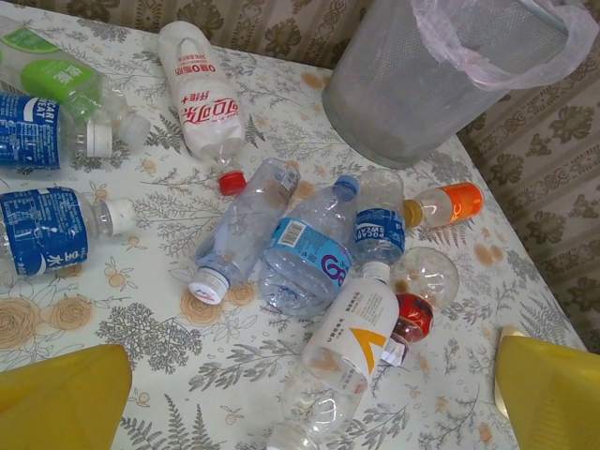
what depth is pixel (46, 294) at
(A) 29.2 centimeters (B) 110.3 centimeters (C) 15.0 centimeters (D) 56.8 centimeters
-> (A)
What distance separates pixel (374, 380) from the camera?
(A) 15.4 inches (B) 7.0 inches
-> (A)
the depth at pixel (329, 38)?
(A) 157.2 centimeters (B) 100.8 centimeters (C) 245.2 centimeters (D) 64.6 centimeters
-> (D)
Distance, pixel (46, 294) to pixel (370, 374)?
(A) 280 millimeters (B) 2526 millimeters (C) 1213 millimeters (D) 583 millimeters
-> (A)
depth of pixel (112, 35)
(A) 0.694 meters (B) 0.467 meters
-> (B)
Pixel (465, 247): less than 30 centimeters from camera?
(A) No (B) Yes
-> (A)
